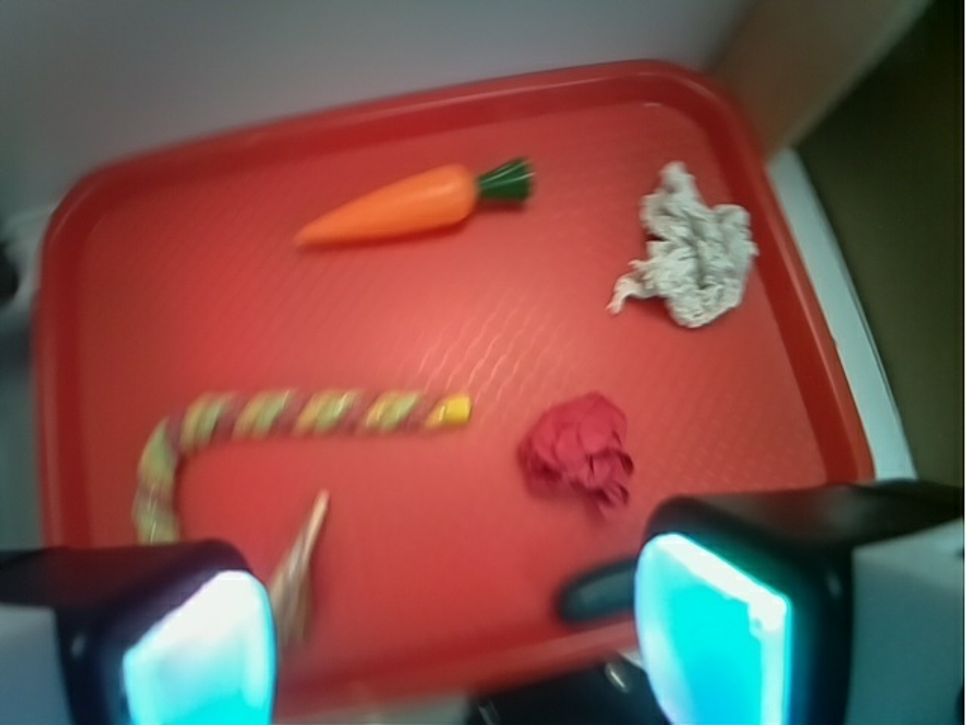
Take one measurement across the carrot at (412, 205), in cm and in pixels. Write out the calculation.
Physical span ≈ 13.1 cm
Edge pixels: (298, 242), (530, 169)
Apparent span = √((530 − 298)² + (242 − 169)²) = 243 px
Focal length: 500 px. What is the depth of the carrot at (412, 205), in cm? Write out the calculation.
Depth = focal length × physical span ÷ apparent span = 500 × 13.1 ÷ 243 = 27.0 cm
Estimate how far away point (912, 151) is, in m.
0.22
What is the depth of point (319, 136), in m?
0.28
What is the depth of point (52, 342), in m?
0.24
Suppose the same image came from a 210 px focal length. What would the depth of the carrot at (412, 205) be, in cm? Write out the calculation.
Depth = focal length × physical span ÷ apparent span = 210 × 13.1 ÷ 243 = 11.3 cm
